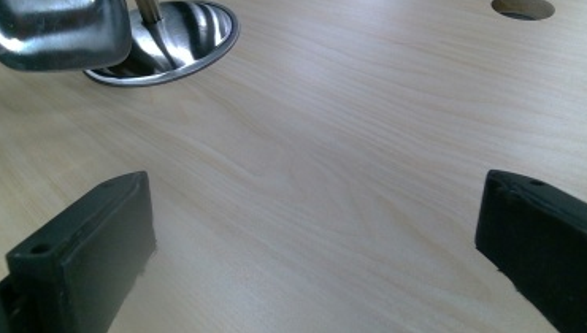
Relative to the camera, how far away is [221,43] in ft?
0.952

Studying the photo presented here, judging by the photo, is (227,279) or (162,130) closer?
(227,279)

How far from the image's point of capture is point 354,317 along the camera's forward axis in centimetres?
14.8

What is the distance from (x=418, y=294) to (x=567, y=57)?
0.733ft

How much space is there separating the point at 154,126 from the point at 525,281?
22.2 cm

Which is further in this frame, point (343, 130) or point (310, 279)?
point (343, 130)

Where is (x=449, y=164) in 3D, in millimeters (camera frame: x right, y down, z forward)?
(89, -1, 198)

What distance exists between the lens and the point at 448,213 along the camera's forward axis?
17.8cm

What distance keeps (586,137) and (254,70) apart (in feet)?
0.720

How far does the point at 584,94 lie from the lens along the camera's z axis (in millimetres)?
229

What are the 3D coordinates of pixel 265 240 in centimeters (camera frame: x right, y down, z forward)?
(-1.4, 3.7, 17.4)

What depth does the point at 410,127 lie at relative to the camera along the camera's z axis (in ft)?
0.717

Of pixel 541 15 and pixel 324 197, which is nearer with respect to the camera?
pixel 324 197

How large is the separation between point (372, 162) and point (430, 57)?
4.65 inches

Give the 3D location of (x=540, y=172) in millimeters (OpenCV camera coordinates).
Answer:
(135, 3, 192)

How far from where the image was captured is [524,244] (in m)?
0.074

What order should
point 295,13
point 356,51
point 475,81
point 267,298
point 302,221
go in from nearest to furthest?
point 267,298
point 302,221
point 475,81
point 356,51
point 295,13

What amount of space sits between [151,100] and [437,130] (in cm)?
20.0

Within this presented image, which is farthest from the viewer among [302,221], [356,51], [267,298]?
[356,51]

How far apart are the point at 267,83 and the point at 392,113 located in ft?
0.308

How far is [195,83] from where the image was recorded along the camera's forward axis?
26.3 centimetres

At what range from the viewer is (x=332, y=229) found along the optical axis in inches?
6.91

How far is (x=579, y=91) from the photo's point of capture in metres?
0.232
